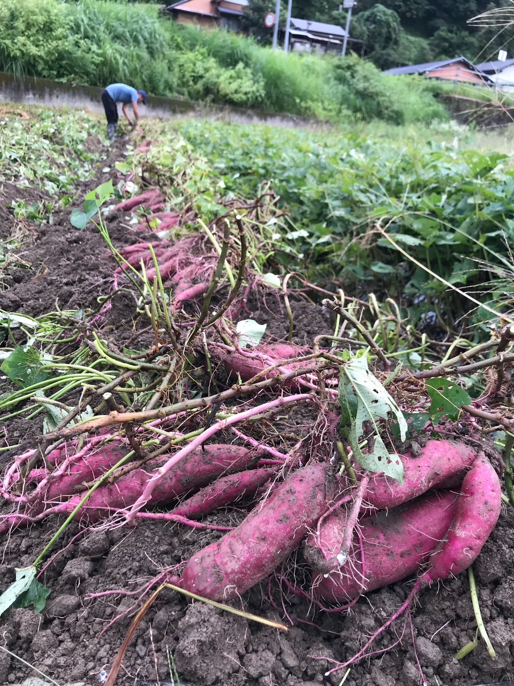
### Estimate the physical length of the leaf with holes located at (x=369, y=411) from the picture. In centimetres, please.
10.6 cm.

### How wide is the green vine stem located at (x=478, y=612) from the gripper's point of view (centimetres)?
0.6 cm.

### Please tell me how long the sweet potato root located at (x=164, y=490) is. In centimetres, please.
24.0 cm.

### Distance of the leaf with holes located at (x=369, y=411) from the lens (centimetres)?
44.5 cm.

### What distance is there between the reddish stem located at (x=200, y=441) and the sweet potato root located at (x=164, y=490) (centimetres)?
8.0 cm.

